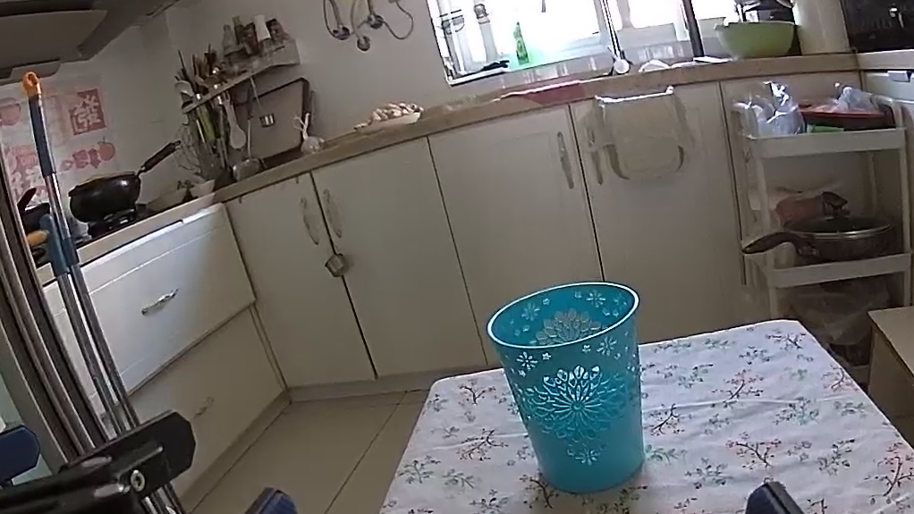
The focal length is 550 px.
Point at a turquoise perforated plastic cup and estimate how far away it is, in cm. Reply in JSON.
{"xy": [572, 393], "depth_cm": 43.0}
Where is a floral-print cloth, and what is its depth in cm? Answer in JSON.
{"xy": [747, 457], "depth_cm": 46.8}
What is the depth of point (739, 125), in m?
1.103
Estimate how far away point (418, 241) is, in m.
1.456
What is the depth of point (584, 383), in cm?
42.6
